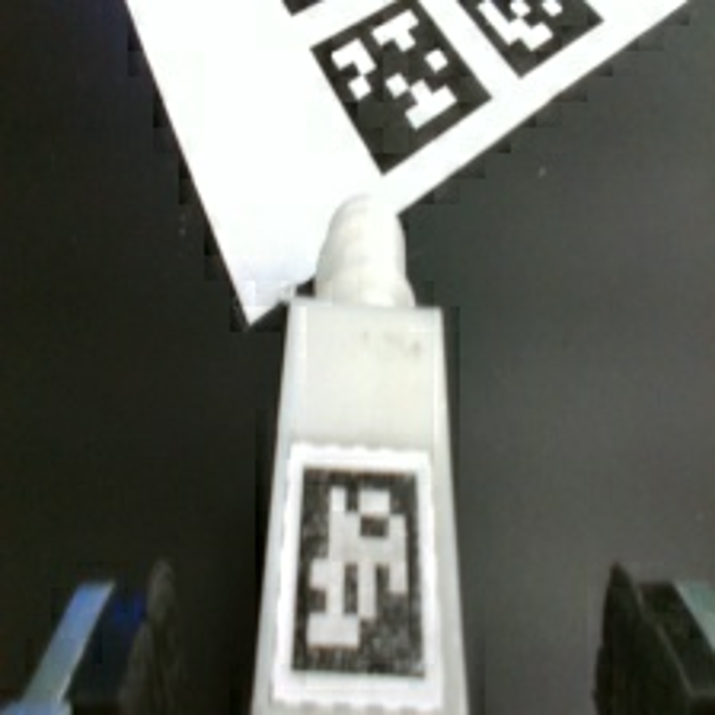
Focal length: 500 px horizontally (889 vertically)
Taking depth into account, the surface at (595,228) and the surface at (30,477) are 6.3 in apart.
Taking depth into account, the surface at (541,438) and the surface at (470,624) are 1.4 in apart.
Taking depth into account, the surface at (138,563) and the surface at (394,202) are 3.6 in apart.
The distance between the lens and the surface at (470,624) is 4.3 in.
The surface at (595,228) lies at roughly 6.1 in from the camera.
